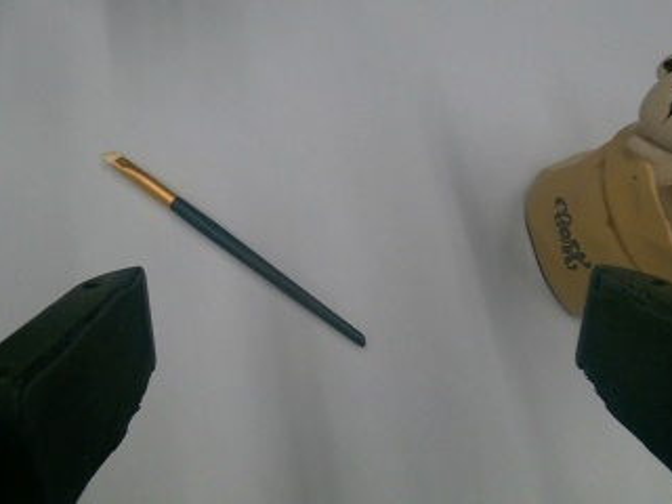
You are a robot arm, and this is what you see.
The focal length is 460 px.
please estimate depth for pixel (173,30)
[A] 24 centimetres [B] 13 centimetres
[A]
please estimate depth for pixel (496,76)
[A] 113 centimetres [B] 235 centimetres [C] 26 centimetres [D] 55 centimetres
[C]
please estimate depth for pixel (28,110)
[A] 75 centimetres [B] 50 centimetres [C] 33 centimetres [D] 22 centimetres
[D]
